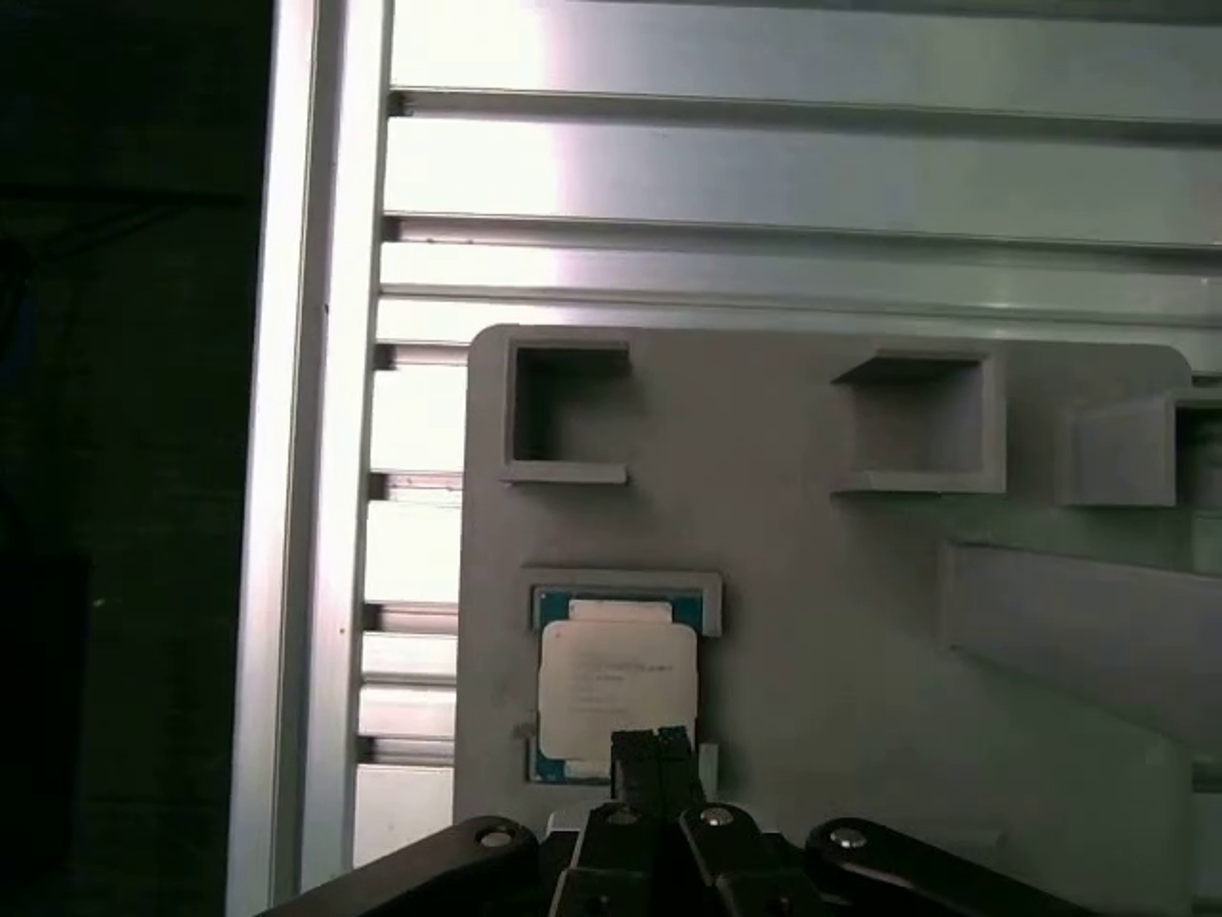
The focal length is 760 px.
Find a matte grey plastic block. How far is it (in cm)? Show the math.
Position in the image: (1148, 449)
Endpoints: (1140, 400), (1140, 505)
Size in pixels = 505 - 400 = 105 px
Physical size ≈ 2.7 cm
Depth = focal length × physical size / size in pixels = 760 × 2.7 / 105 = 19.5 cm
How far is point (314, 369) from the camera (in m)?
0.235
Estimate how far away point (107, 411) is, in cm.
108.3
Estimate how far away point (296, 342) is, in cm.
23.3
